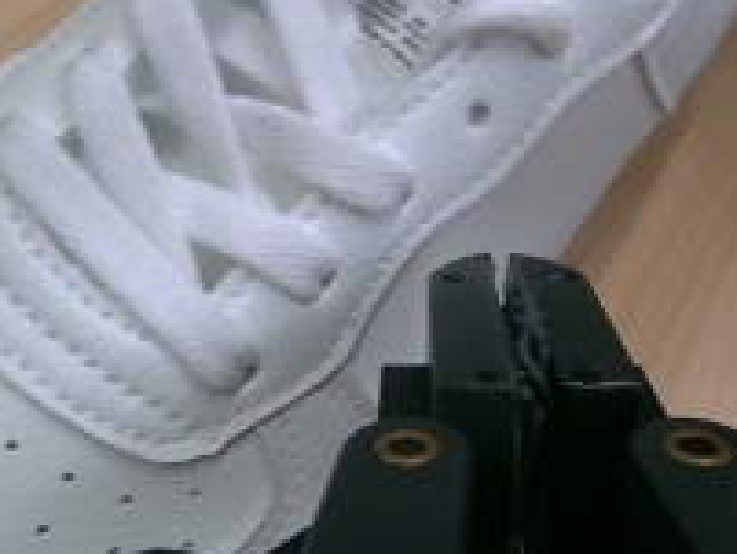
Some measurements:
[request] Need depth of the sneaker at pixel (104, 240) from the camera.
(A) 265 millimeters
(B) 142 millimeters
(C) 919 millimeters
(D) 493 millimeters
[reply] (B)
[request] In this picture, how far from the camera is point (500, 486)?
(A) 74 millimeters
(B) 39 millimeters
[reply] (A)
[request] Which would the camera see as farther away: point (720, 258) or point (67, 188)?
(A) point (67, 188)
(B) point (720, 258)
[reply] (B)
